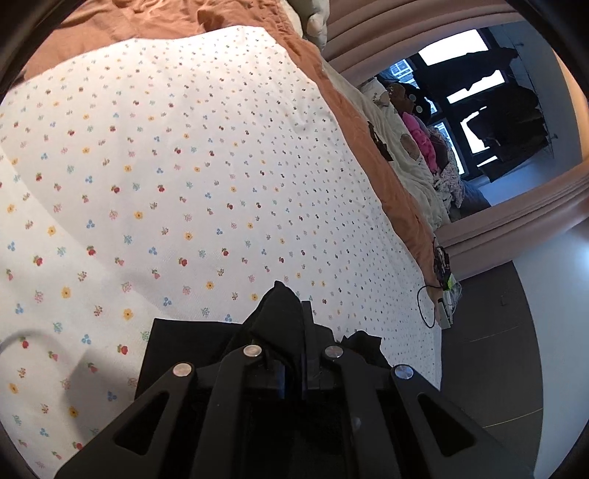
Q: Roughly how far is the spot at pixel (178, 287) from the spot at pixel (394, 177) in the actual scene?
1) 0.63 meters
2) 0.44 meters
A: 1
Q: Compute the depth of the spot at pixel (277, 107) in camera coordinates.
1) 1.05 meters
2) 0.37 meters
3) 0.53 meters
4) 0.74 meters
A: 2
Q: At what distance from the camera does the spot at pixel (394, 177) appear?
1) 0.41 meters
2) 0.60 meters
3) 0.89 meters
4) 1.31 meters
A: 2
Q: From the camera's point of view, is the spot at pixel (457, 211) more than 4 meters away?
1) No
2) Yes
A: 1
